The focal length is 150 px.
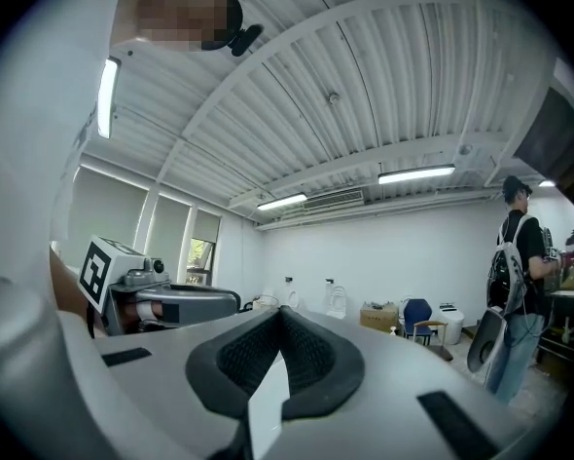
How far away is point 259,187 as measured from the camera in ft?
9.49

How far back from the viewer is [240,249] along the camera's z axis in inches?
154.74

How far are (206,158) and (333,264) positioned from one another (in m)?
3.29

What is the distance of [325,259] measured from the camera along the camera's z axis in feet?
11.08

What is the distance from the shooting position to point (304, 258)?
12.132ft

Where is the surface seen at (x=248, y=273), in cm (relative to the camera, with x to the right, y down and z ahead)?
(-108.7, 123.0, 398.7)

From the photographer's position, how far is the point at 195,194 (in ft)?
9.26

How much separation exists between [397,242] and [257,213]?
358.8 cm

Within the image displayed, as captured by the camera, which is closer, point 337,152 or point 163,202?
point 337,152

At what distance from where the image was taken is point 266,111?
1.39m

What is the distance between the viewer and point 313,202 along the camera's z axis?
118.71 inches

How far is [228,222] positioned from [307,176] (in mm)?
2531

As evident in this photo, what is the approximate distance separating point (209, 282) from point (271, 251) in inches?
75.81

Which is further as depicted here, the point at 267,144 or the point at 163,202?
the point at 163,202

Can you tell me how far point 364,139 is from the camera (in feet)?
5.38

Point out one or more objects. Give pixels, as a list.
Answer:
- backpack [516,276]

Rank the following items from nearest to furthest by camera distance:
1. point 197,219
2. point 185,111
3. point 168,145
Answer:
1. point 185,111
2. point 168,145
3. point 197,219

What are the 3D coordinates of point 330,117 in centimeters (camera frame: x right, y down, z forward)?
(49.7, -127.5, 140.8)
